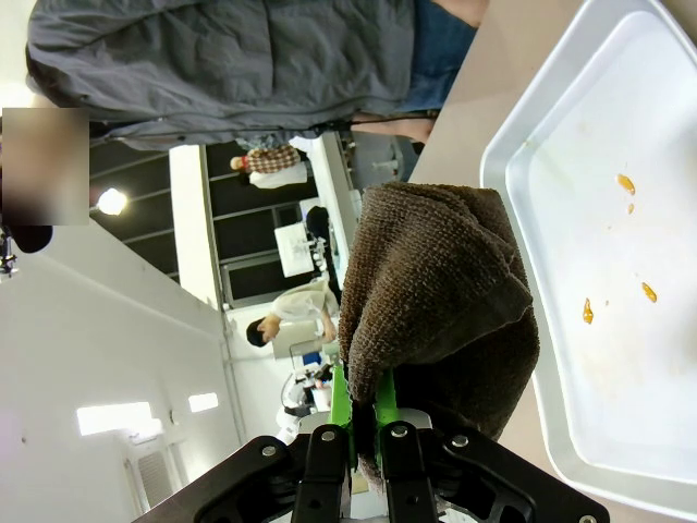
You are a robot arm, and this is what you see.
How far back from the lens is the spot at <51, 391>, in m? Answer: 1.734 m
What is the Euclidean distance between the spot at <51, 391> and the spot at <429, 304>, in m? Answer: 2.449 m
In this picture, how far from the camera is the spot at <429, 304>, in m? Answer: 0.118 m
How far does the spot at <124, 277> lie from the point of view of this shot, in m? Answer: 3.031 m
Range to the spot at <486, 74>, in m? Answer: 0.394 m
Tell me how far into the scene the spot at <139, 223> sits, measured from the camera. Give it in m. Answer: 5.281 m
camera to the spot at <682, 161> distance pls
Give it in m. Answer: 0.183 m
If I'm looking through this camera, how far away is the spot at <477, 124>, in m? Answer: 0.447 m
